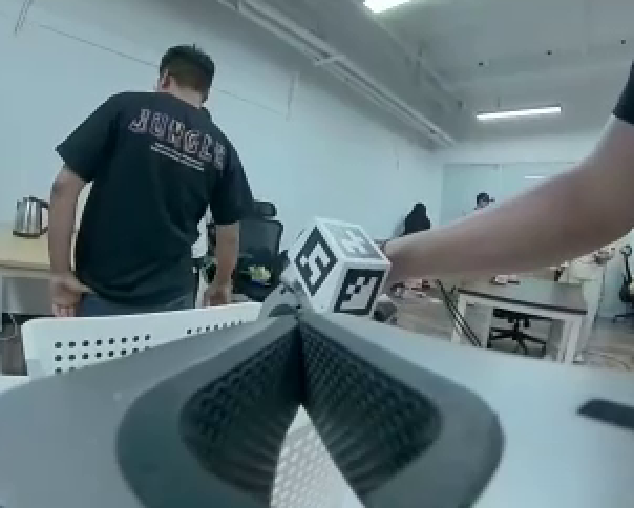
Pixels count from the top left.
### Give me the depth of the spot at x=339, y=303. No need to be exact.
30 centimetres

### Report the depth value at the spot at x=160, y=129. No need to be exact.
76 centimetres

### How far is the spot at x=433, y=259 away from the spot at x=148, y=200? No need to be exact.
74 centimetres

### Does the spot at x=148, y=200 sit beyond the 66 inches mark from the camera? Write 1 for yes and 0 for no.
0

